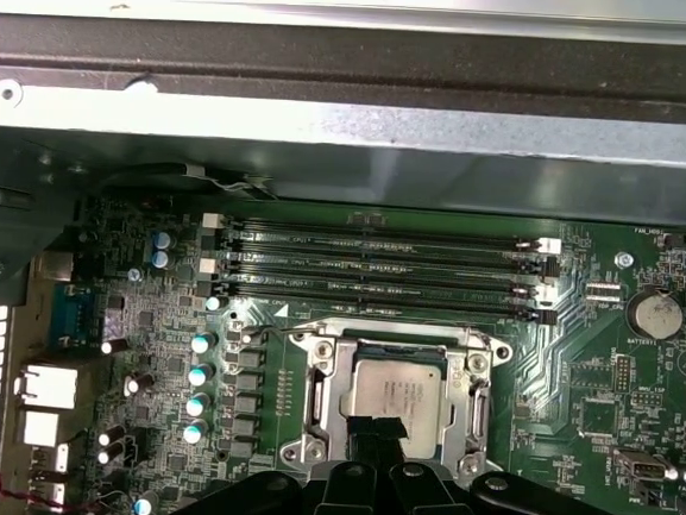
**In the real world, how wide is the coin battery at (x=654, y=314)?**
Maybe 0.9 inches.

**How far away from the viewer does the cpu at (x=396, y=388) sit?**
Roughly 8.2 inches.

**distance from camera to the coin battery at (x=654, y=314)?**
8.1 inches from the camera.

